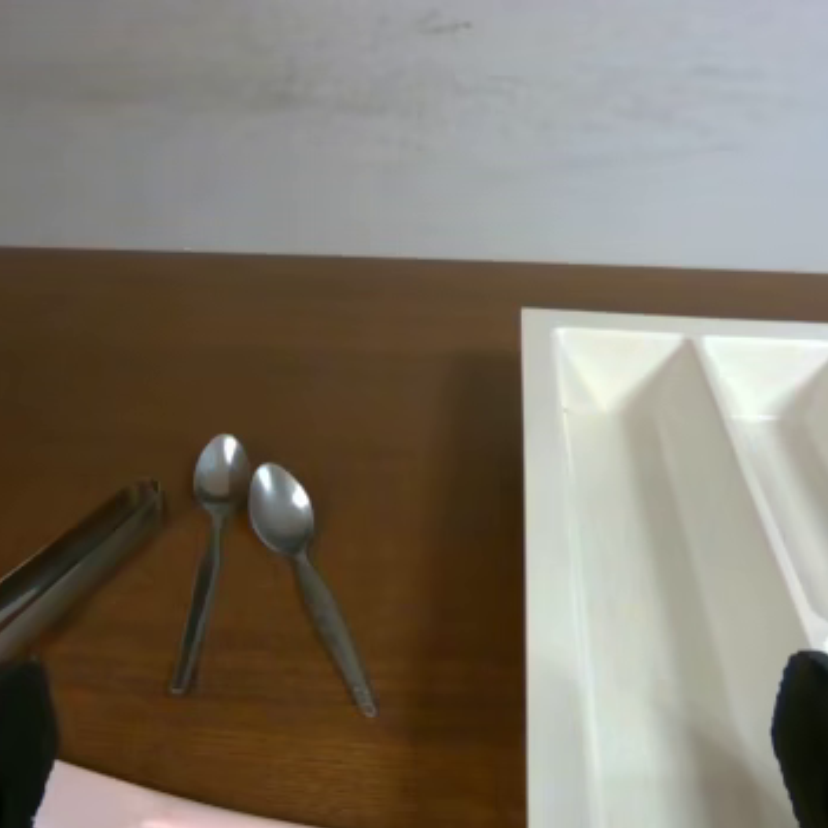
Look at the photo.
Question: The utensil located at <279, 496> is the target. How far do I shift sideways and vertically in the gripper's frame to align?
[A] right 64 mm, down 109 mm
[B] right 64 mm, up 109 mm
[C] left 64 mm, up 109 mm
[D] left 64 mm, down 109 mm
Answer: [D]

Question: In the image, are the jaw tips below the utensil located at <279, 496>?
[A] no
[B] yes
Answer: [B]

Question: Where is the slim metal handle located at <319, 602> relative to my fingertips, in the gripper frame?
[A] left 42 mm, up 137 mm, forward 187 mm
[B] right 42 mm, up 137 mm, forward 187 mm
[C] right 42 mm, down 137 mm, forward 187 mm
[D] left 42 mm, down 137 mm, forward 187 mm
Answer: [D]

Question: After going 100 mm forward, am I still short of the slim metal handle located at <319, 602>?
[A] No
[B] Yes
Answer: [B]

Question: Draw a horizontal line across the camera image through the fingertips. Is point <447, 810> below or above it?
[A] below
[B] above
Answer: [A]

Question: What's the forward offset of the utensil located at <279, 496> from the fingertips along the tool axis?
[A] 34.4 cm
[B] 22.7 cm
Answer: [B]

